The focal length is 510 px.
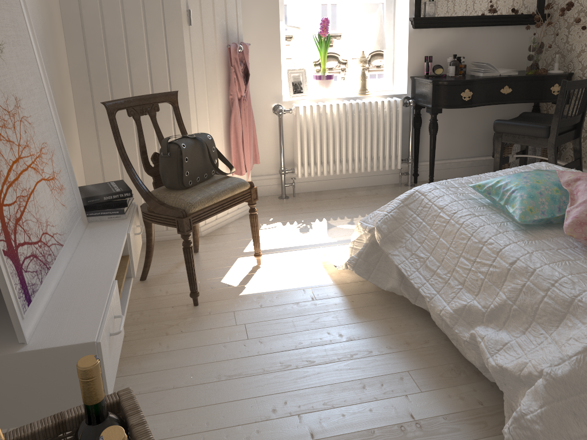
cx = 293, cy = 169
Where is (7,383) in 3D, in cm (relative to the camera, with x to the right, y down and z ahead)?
(-70, 52, 124)

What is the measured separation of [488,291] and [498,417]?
1.25 feet

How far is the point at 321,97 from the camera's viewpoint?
3.74 meters

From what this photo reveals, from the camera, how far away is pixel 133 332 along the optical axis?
2.08 m

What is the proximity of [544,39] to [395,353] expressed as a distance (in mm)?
2762

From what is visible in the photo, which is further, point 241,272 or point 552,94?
point 552,94

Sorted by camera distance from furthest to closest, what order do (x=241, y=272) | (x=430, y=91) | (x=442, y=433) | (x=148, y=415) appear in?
(x=430, y=91)
(x=241, y=272)
(x=148, y=415)
(x=442, y=433)

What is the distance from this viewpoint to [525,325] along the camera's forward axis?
1426mm

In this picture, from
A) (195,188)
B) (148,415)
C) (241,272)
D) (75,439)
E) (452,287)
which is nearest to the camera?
(75,439)

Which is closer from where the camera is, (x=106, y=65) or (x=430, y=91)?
(x=106, y=65)

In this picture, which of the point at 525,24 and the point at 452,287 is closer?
the point at 452,287

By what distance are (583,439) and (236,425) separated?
959 mm

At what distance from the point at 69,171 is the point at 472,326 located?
1.56 m

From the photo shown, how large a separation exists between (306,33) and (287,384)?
2.70 m

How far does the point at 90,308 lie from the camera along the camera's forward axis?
141 cm

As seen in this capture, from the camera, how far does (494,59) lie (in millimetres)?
3875

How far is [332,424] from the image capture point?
156 cm

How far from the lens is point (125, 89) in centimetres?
276

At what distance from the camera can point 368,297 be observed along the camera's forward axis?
2.29 metres

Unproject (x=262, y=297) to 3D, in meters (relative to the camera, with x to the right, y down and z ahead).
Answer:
(-0.14, 0.59, 2.32)

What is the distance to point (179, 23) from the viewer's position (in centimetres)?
273

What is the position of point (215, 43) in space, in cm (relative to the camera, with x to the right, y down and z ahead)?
(-46, -74, 298)

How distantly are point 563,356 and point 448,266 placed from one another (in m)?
0.65
